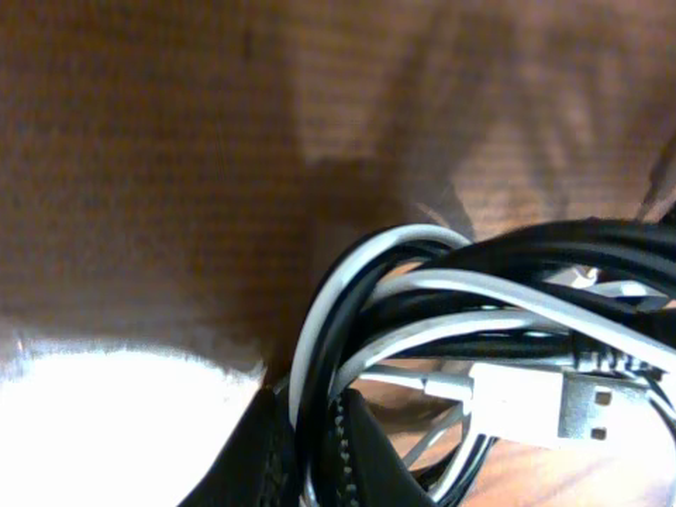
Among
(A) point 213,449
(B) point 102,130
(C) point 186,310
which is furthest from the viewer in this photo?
(A) point 213,449

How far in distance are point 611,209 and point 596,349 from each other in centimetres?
6.4

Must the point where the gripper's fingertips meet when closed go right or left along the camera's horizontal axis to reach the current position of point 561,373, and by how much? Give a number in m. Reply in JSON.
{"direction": "right", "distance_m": 0.047}

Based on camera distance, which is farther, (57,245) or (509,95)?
(509,95)

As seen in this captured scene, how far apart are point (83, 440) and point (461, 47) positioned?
0.108 m

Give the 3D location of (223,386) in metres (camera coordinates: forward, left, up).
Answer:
(0.101, 0.026, -0.030)

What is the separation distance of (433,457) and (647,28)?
4.88 inches

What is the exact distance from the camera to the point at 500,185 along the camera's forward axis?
10.8 centimetres

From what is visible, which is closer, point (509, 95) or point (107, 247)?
point (107, 247)

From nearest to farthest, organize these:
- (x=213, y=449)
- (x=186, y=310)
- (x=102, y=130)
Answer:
(x=102, y=130)
(x=186, y=310)
(x=213, y=449)

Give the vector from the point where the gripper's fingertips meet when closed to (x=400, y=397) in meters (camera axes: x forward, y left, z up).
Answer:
(0.031, -0.024, -0.005)

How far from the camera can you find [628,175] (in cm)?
12.8

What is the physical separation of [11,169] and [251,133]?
0.037 metres

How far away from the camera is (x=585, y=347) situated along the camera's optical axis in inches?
3.30

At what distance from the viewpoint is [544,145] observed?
109mm

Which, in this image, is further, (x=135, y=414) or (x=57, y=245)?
(x=135, y=414)

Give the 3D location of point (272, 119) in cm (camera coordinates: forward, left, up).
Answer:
(7.7, 1.1, 2.3)

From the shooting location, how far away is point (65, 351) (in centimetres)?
8.0

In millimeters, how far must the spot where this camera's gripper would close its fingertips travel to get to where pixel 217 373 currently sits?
21

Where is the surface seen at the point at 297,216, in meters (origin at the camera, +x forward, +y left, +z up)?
(0.088, 0.008, 0.007)

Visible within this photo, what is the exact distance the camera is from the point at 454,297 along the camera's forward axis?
0.087 metres

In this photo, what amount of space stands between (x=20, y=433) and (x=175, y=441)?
0.103 ft

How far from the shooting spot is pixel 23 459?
0.087 meters

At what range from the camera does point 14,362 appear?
77 mm

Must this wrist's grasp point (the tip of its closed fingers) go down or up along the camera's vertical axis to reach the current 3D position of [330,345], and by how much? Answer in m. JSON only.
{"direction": "up", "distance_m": 0.017}

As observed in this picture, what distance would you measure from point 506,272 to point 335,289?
3.1 centimetres

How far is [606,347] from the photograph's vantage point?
0.274 ft
